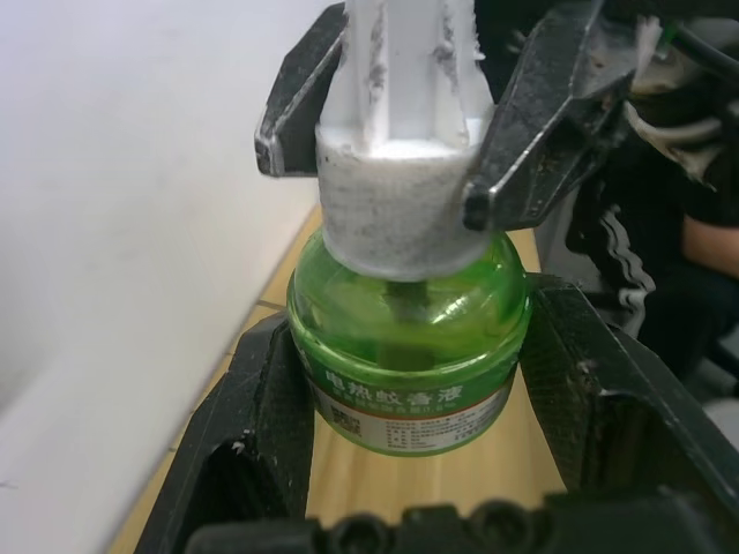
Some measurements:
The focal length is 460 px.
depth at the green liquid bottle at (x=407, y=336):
6.6cm
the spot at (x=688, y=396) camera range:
6.0cm
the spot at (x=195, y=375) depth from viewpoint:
33.0cm
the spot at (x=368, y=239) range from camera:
6.0cm
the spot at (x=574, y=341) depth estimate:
6.8cm
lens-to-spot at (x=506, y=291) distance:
7.1cm
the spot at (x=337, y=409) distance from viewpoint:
7.5cm
